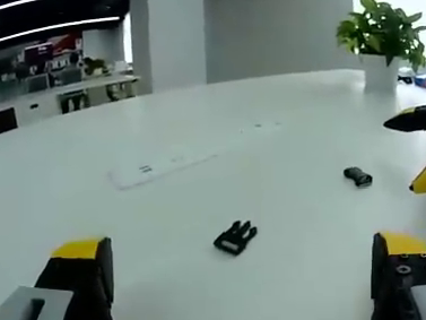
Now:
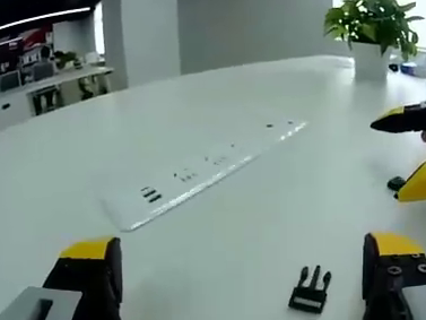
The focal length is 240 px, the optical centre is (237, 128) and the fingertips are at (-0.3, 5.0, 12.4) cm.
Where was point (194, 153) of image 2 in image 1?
[207, 152]
